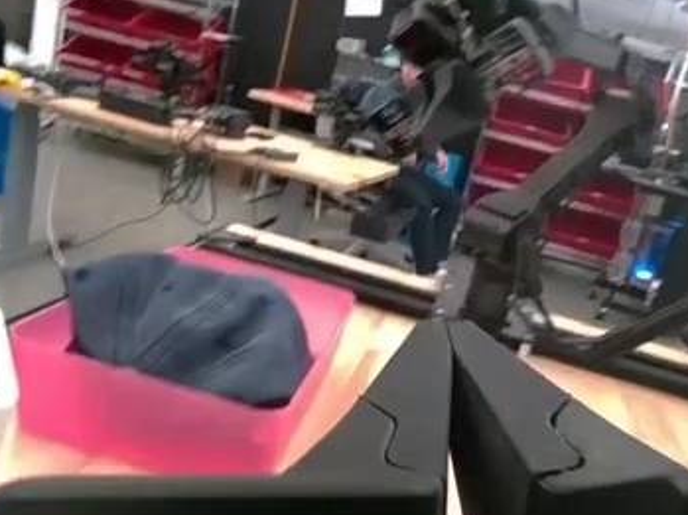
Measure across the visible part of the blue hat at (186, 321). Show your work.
Physical span ~ 17.6 cm
Opposite edges: (65, 285), (310, 358)
Apparent span = sqrt((310 - 65)**2 + (358 - 285)**2) = 256 px
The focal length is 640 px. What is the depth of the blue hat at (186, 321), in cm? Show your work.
Depth = focal length * physical span / apparent span = 640 * 17.6 / 256 = 44.0 cm
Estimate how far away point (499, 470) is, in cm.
7.2
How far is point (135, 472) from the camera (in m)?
0.417
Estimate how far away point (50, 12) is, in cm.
519.4
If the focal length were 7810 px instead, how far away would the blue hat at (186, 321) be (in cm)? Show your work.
Depth = focal length * physical span / apparent span = 7810 * 17.6 / 256 = 536.9 cm
